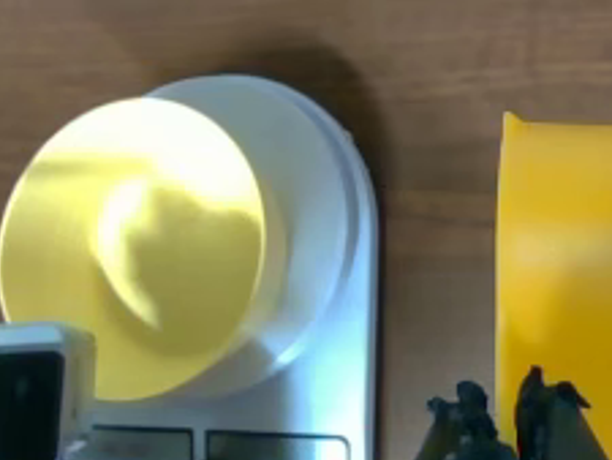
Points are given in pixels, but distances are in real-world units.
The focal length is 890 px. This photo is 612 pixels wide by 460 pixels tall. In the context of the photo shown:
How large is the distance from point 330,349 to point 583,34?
0.182 m

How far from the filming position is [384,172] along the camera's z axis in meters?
0.417

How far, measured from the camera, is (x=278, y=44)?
0.450m

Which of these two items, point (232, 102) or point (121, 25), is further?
point (121, 25)

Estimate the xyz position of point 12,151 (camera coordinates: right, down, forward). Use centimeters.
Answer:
(-15.2, -4.3, 50.5)

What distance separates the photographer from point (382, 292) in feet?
1.346

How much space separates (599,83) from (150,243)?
8.43 inches

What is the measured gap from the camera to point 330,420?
389 mm

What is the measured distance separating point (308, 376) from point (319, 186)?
3.24 inches

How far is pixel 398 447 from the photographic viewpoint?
39.8cm

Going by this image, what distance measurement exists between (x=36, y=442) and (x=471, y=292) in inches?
7.24

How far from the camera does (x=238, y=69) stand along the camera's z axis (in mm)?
457

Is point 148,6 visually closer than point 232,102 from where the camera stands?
No

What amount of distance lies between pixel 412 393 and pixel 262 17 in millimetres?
202

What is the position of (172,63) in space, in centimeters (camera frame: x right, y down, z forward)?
(-6.7, -8.7, 47.3)

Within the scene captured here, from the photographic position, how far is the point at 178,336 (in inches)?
15.88

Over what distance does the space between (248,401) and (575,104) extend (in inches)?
7.69

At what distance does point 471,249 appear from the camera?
1.296 feet

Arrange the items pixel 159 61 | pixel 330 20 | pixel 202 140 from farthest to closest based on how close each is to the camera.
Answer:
1. pixel 159 61
2. pixel 330 20
3. pixel 202 140

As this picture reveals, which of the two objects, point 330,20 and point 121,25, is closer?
point 330,20

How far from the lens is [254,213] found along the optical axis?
0.349 metres

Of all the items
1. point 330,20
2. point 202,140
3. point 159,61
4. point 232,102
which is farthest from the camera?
point 159,61

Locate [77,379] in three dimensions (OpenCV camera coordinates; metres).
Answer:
(-0.075, 0.050, 0.325)
